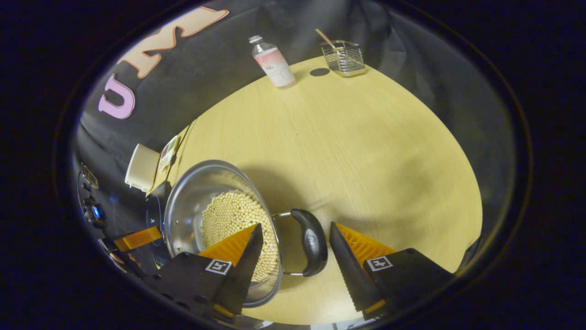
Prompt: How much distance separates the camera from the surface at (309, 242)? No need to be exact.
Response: 11 centimeters

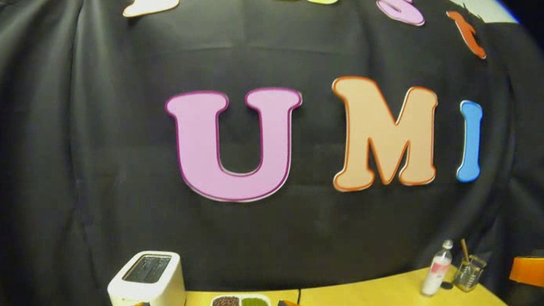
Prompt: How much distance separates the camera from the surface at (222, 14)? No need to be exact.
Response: 55 centimeters

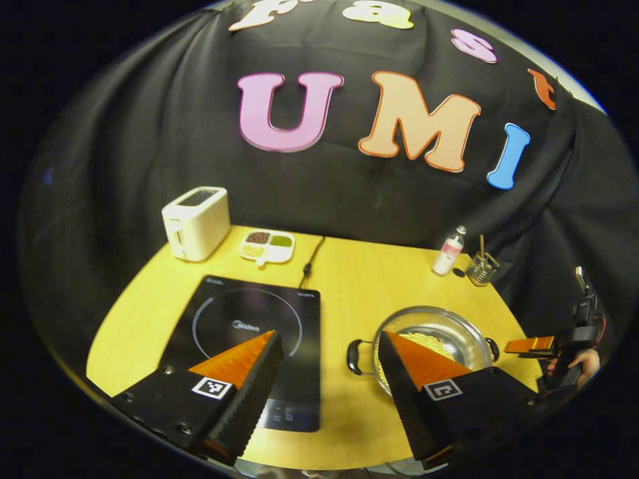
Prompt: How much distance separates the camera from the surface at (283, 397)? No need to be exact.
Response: 22 centimeters

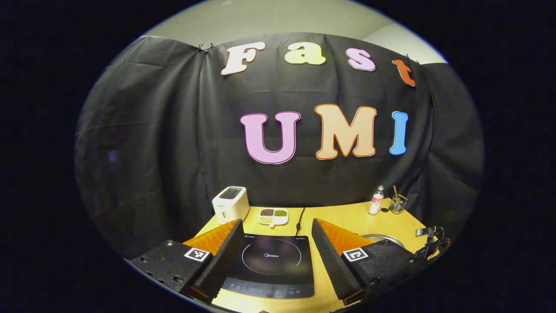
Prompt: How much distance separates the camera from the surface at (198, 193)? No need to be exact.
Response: 73 centimeters

